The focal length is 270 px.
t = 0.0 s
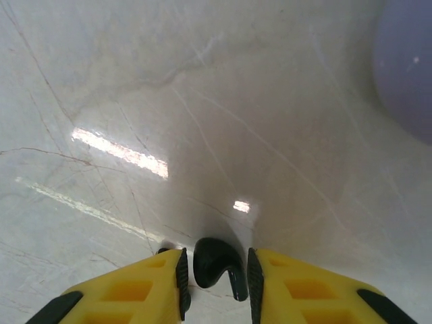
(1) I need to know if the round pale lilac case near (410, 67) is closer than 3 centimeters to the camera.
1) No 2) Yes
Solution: 1) No
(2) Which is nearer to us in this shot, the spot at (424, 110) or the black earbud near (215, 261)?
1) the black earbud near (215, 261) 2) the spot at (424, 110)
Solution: 2) the spot at (424, 110)
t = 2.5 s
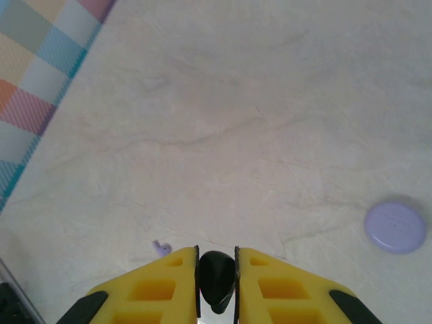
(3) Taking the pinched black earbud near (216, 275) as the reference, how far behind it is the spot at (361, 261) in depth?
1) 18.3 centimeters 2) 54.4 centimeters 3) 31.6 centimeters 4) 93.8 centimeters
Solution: 1) 18.3 centimeters
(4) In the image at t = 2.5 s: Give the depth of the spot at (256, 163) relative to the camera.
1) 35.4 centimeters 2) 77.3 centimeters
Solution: 1) 35.4 centimeters
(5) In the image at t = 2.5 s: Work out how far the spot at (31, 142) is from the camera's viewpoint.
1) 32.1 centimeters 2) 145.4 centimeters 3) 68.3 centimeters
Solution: 3) 68.3 centimeters
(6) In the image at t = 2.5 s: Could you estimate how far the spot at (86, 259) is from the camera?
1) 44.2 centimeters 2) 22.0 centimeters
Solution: 1) 44.2 centimeters
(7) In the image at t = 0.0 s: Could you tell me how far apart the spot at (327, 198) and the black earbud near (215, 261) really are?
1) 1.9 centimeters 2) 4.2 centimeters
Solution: 2) 4.2 centimeters
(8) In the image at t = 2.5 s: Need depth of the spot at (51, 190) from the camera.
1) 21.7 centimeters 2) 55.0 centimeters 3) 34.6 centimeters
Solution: 2) 55.0 centimeters
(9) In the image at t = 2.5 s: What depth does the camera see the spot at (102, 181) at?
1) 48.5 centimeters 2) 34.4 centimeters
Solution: 1) 48.5 centimeters
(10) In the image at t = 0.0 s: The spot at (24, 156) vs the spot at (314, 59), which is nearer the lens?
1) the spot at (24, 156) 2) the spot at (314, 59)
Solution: 2) the spot at (314, 59)
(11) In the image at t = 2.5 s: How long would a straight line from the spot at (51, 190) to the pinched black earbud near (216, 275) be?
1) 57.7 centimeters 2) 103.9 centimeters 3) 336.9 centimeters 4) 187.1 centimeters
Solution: 1) 57.7 centimeters
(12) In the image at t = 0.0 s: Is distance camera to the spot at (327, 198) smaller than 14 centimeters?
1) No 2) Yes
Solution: 2) Yes
